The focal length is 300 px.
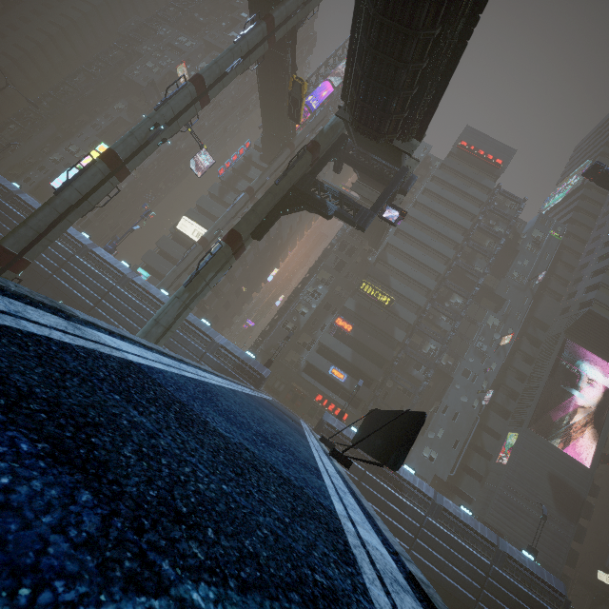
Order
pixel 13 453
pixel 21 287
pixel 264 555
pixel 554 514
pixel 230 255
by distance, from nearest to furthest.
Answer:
pixel 13 453, pixel 264 555, pixel 21 287, pixel 230 255, pixel 554 514

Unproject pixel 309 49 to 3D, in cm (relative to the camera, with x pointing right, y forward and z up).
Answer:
(131, 7625, 6398)

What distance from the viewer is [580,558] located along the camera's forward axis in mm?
51156

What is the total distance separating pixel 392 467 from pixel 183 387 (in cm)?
796

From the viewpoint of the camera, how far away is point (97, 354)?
2.67 meters

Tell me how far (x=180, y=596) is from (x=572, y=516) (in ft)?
173

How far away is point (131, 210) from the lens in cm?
5812

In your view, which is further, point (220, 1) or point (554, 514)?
point (220, 1)

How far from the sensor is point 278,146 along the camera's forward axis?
4512 cm

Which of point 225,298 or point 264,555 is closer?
point 264,555

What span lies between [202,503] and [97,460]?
0.55 m

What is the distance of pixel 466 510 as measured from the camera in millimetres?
27531

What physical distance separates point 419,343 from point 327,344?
13712mm

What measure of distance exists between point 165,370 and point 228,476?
2.51 m

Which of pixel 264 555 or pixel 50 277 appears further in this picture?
pixel 50 277

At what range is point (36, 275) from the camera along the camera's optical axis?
31422 millimetres

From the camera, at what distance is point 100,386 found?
6.61 ft

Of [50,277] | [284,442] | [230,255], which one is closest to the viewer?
[284,442]

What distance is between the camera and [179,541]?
3.70 feet

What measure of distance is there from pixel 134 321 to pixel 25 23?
81.5m

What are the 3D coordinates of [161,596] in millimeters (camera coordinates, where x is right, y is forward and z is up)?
(-406, 864, -827)

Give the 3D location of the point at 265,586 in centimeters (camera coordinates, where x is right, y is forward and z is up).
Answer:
(-16, 123, -114)

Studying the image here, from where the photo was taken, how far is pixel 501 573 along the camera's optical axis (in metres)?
24.4
